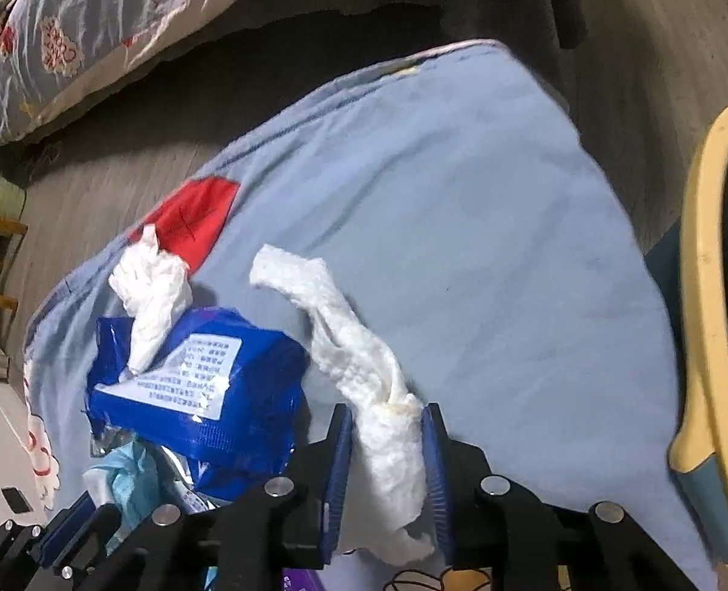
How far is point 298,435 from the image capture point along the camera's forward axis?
6.25 inches

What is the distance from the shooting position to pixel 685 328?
105mm

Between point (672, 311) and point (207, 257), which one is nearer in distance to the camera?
point (672, 311)

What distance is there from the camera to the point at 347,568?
14.4 cm

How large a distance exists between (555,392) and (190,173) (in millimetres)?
629

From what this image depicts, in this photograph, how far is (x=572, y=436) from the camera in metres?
0.12

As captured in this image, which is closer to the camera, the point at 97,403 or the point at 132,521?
the point at 132,521

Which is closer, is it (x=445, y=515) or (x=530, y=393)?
(x=445, y=515)

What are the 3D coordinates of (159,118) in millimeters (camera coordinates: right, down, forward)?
(-446, -393, 657)

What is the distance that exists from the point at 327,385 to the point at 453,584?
11.2 centimetres

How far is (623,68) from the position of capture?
37.9 centimetres

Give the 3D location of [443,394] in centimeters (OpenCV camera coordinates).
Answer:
(3.3, 4.1, 14.8)

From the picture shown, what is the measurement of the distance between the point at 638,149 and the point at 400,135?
1.275 ft

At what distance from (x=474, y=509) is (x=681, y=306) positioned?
0.401 ft

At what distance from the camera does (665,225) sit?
0.33m

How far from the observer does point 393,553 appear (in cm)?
10.7

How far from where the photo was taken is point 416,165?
0.17 metres

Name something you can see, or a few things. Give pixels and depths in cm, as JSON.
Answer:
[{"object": "crumpled white tissue", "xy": [152, 294], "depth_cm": 17.8}, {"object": "light blue cartoon-print quilt", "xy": [452, 186], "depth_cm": 16.3}, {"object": "blue foil snack bag", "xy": [209, 391], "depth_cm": 13.2}, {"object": "long twisted paper towel", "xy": [355, 355], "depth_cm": 12.1}]
